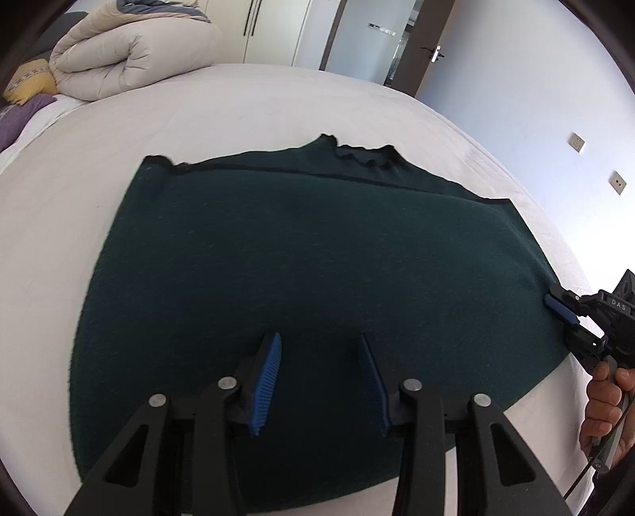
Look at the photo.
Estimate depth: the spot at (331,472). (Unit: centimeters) Somewhere near 8.6 centimeters.
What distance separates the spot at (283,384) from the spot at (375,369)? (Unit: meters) 0.046 meters or so.
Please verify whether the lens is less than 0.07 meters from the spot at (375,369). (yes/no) No
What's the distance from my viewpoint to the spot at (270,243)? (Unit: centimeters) Depth: 14.6 centimeters.
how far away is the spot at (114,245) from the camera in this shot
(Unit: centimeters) 12.3 centimeters.
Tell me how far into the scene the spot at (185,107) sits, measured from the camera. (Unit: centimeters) 32.5 centimeters or so.
